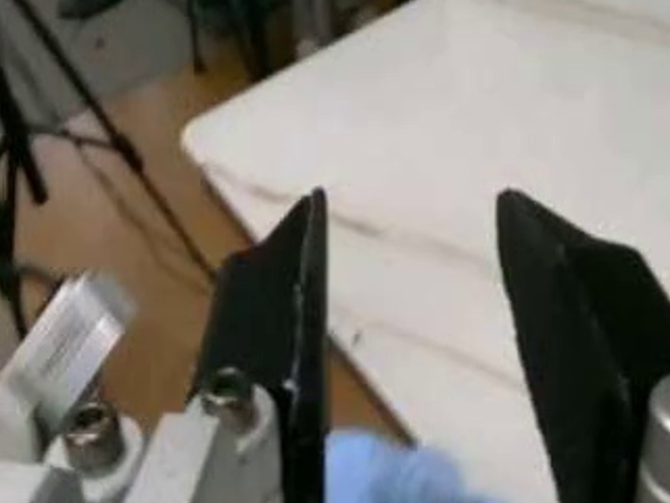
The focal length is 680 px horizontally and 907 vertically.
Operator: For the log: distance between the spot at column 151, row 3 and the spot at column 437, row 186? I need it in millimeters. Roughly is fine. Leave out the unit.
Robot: 3269
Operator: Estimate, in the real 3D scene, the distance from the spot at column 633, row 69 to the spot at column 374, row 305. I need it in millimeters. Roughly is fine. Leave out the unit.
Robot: 332
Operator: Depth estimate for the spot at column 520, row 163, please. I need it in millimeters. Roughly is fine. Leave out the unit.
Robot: 572
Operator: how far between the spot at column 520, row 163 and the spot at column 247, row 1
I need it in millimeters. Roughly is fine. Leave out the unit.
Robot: 2002
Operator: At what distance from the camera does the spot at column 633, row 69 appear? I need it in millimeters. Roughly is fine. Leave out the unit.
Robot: 635
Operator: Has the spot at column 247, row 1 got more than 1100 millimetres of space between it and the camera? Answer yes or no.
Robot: Yes
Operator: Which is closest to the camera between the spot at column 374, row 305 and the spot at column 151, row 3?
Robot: spot at column 374, row 305
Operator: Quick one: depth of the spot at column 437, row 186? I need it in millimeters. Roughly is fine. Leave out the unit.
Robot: 576
